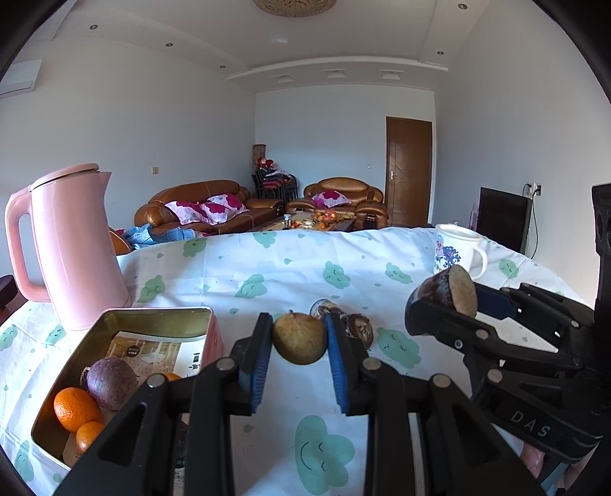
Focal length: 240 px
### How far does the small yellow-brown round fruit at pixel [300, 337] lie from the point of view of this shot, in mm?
103 millimetres

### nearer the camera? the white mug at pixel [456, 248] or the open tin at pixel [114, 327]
The open tin

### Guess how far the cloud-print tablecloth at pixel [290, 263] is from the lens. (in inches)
16.3 inches

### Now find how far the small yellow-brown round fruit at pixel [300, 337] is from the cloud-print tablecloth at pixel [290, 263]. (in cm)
31.3 centimetres

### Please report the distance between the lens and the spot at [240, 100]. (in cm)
359.7 centimetres

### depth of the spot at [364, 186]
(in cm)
370.4 centimetres

